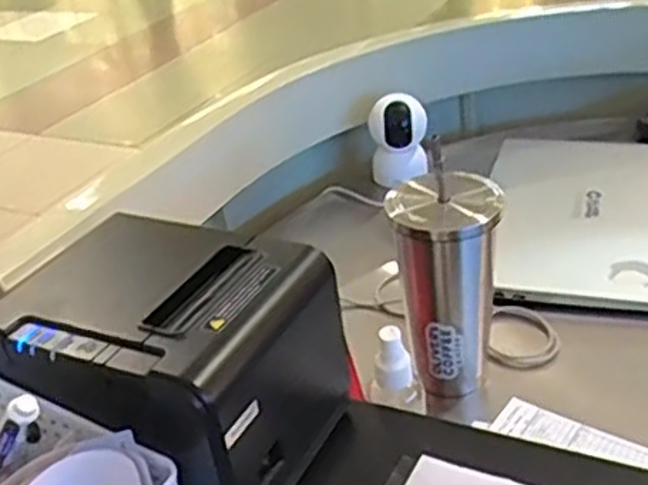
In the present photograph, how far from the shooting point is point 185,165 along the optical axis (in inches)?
38.95

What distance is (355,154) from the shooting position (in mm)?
1154

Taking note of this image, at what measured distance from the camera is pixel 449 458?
1.711 ft

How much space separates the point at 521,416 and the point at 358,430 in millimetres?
198

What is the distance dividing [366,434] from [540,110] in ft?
2.70

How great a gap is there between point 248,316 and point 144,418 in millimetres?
78

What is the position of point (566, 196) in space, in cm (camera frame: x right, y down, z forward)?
(27.9, -5.3, 92.8)

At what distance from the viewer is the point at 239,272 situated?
487mm

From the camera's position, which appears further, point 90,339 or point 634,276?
point 634,276

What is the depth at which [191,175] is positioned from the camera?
98.9 centimetres

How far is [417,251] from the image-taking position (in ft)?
2.13

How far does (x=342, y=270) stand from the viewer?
1053 mm

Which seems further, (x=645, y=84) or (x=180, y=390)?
(x=645, y=84)

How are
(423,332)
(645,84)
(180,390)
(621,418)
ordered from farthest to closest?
1. (645,84)
2. (621,418)
3. (423,332)
4. (180,390)

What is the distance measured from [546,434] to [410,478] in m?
0.22

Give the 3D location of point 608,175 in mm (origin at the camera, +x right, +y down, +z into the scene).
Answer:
(344, -81, 968)

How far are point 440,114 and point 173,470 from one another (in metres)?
0.88

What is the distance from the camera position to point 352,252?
3.426 ft

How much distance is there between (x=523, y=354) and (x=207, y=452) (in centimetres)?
44.8

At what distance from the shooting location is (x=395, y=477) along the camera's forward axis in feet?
1.68

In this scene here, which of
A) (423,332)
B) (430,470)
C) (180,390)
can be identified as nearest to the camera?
(180,390)

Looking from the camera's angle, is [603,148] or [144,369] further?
[603,148]

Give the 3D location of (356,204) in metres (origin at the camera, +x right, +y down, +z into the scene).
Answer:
(0.042, -0.049, 1.036)
